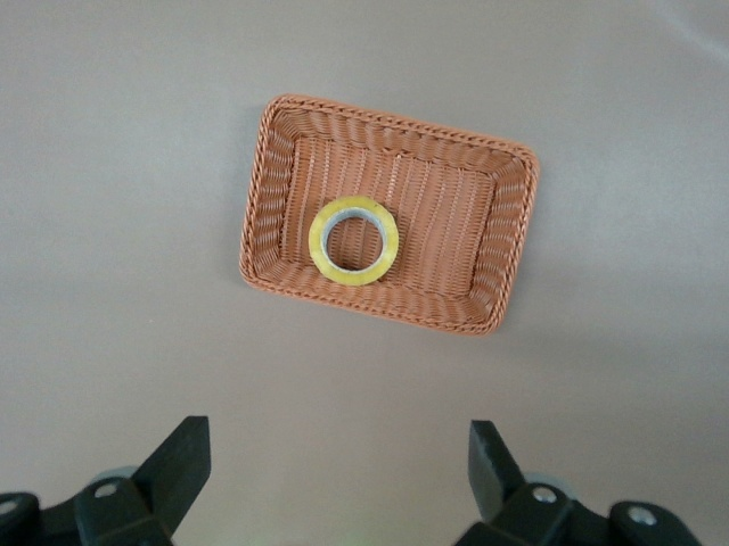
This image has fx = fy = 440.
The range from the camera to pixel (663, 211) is 23.6 in.
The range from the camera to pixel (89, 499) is 4.0 in.
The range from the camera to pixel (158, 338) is 25.5 in.
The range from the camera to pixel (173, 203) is 24.3 in.
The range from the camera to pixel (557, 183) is 23.5 in.
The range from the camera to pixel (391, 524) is 26.8 in.
